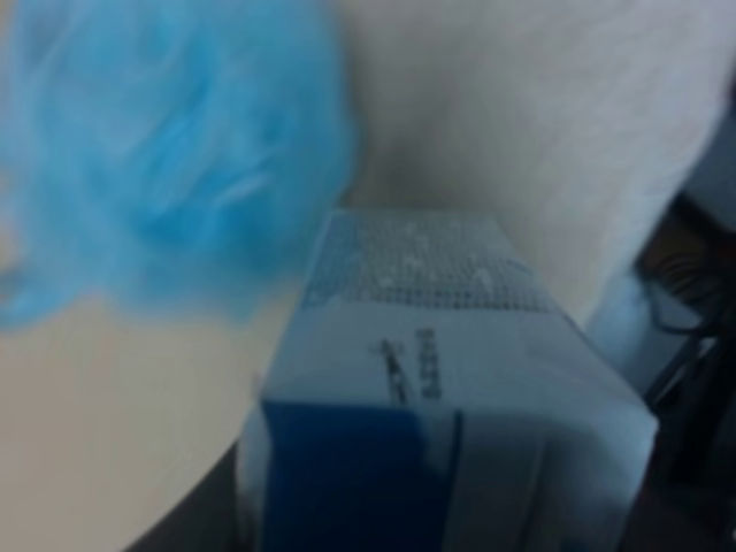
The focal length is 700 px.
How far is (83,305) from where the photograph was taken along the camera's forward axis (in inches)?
11.39

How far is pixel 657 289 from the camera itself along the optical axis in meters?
0.565

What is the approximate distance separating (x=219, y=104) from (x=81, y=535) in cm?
18.2

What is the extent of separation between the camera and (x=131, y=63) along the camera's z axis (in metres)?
0.264

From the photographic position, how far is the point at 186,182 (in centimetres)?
27.7

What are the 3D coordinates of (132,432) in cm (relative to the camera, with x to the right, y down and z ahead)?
(-9.8, 6.7, 29.5)

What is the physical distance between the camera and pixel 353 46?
0.327 meters

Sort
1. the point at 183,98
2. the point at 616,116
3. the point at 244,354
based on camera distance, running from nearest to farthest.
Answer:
the point at 183,98 < the point at 244,354 < the point at 616,116

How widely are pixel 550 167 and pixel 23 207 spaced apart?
244mm

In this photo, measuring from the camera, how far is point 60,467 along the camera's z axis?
286 mm

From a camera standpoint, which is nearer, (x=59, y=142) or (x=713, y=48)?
(x=59, y=142)

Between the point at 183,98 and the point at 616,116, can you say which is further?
the point at 616,116

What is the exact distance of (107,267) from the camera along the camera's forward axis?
286mm

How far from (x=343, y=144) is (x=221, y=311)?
90 millimetres

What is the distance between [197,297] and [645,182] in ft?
0.800

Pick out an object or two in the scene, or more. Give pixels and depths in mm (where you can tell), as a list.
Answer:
- sponge [162,148]: 272 mm
- carton [447,390]

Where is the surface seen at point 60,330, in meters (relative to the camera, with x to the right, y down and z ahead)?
(-0.124, 0.024, 0.287)

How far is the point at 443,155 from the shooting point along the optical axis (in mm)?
340
